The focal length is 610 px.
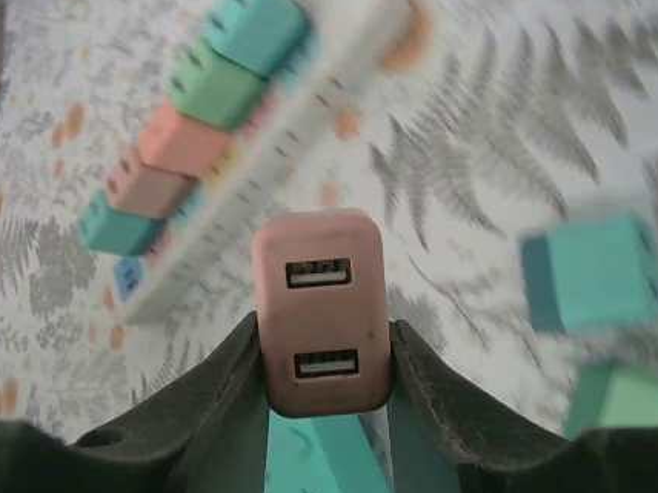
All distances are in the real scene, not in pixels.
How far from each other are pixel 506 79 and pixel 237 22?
139 mm

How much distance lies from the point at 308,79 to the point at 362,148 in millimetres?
49

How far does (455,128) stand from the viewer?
0.303 m

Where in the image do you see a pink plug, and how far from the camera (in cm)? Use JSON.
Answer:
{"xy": [320, 292], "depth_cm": 11.4}

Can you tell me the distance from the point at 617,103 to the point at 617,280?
81 mm

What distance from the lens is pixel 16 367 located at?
65.4 cm

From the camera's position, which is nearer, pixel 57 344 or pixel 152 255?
pixel 152 255

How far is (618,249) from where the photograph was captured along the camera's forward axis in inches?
8.58

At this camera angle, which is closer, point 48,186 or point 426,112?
point 426,112

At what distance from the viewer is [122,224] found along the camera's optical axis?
399 millimetres

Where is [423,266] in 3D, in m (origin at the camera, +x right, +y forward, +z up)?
(0.048, 0.307, -0.010)

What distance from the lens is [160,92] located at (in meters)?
0.504

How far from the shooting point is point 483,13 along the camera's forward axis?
299 mm

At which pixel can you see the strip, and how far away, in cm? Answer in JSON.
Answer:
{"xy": [354, 13], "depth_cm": 31.7}

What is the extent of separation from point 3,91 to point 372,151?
0.635 meters

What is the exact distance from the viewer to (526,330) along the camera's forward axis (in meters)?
0.266

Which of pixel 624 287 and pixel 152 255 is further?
pixel 152 255

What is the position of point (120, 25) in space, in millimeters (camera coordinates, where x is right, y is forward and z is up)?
(-195, 568, 207)

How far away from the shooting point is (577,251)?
0.227 m
